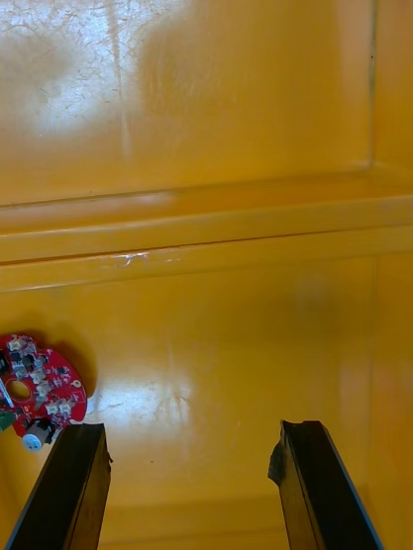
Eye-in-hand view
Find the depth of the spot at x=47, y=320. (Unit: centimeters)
27.8 cm.

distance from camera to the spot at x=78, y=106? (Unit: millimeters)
229 mm.

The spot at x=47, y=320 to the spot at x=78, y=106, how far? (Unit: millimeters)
148 mm.

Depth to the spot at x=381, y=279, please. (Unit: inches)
10.4 in.

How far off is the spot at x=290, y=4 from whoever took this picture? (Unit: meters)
0.212 m.

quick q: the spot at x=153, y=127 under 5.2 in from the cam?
No.

